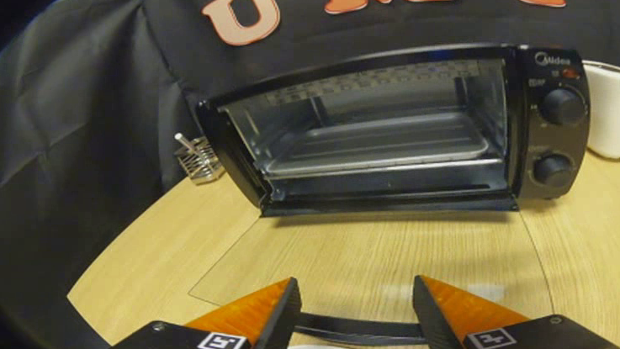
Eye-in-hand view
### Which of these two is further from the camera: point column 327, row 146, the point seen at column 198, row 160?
The point seen at column 198, row 160 is the more distant one.

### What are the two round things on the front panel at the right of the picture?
They are the black control knobs of the appliance.

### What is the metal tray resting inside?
The metal tray is inside the toaster oven.

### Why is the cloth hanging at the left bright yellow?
It isn't yellow; the cloth at the left is black.

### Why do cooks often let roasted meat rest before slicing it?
So it keeps more of its juices

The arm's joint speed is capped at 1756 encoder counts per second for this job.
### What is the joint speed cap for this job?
1756 encoder counts per second

